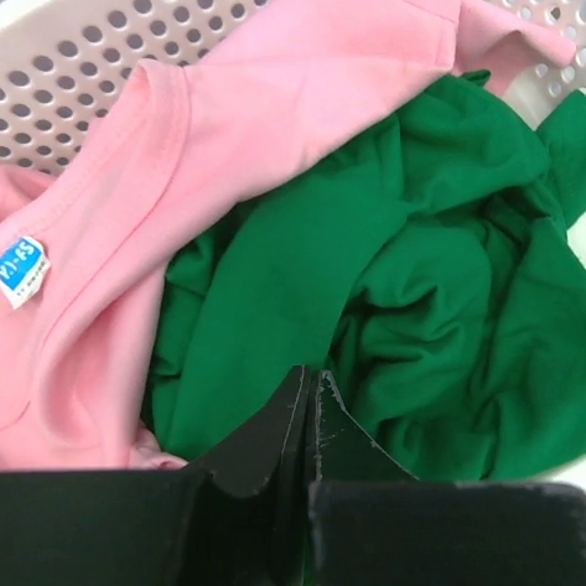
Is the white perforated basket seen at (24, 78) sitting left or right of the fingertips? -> Left
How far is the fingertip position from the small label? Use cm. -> About 13.0 cm
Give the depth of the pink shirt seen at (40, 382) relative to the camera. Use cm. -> About 16.4 cm
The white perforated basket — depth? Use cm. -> About 19.3 cm
